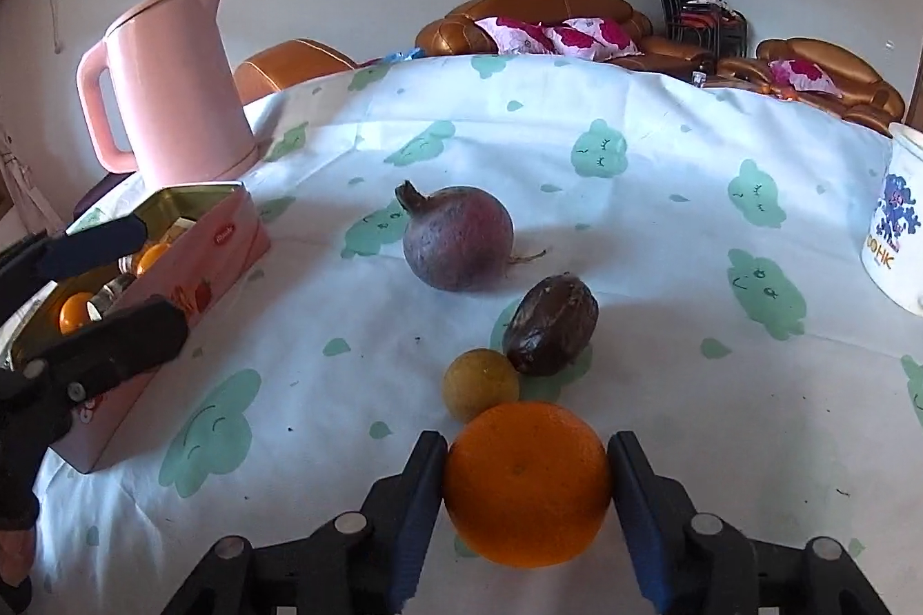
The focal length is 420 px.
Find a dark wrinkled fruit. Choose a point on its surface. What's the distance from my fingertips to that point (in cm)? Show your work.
Where the fingertips would meet: pixel (528, 449), depth ≈ 12.9 cm
Dark wrinkled fruit: pixel (552, 336), depth ≈ 14.2 cm
Ahead = object depth − fingertip depth = 14.2 − 12.9 = 1.3 cm
Right of the fingertips ≈ 0.8 cm
Down from the fingertips ≈ -3.5 cm
Total distance = √(ahead² + right² + down²) = √(1.3² + 0.8² + (-3.5)²) = 3.8 cm
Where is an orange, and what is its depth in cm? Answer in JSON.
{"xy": [527, 482], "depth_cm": 9.8}
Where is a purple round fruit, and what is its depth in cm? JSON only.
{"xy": [459, 236], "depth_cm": 17.0}
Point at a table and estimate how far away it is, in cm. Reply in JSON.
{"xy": [761, 479], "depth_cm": 12.7}
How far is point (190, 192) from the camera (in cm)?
24.3
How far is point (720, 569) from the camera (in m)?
0.061
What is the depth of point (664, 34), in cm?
310.3
